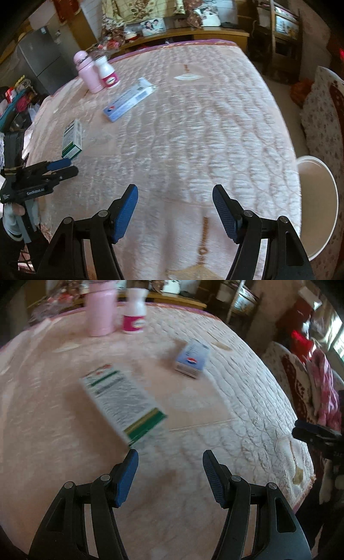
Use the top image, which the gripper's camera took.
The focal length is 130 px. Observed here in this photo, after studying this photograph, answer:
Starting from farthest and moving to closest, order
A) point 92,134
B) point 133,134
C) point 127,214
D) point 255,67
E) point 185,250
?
point 255,67 > point 92,134 > point 133,134 > point 185,250 > point 127,214

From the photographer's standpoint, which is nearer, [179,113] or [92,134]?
[179,113]

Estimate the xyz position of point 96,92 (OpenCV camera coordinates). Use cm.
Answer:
(-26.2, -20.5, 36.3)

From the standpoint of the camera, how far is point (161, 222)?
0.475 ft

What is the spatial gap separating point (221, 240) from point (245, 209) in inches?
1.80

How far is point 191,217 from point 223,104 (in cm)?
19.3

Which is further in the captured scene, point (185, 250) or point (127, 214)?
point (185, 250)

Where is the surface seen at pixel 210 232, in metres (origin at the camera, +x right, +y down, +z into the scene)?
(0.042, 0.091, 0.127)

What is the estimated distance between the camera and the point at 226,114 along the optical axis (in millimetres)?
203

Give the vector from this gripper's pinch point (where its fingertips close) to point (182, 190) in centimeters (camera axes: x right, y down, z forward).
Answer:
(1.0, 0.9, 3.0)

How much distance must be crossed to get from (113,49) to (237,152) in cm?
152.6

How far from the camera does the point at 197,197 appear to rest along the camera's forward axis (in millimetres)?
151

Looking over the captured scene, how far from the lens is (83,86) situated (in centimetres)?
46.2

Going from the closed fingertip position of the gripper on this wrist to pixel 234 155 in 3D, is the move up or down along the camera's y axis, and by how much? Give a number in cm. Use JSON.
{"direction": "up", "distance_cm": 3.4}

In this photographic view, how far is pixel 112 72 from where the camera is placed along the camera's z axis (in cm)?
30.9

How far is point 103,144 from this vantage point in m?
0.23

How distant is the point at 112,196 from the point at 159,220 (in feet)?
0.26

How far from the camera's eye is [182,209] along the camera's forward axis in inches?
5.81

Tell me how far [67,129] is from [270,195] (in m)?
0.42

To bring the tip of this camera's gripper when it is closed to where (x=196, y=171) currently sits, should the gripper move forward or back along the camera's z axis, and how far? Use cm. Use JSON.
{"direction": "forward", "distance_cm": 3.9}

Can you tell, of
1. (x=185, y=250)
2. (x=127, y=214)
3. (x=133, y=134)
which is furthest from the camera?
(x=133, y=134)

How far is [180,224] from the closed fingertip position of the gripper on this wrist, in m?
0.05

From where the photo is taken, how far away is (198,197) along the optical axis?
15.1 cm

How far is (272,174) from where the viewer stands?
5.52 inches

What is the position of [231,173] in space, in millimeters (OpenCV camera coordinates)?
(75, 26, 156)

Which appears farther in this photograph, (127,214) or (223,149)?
(223,149)

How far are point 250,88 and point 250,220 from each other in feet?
0.88
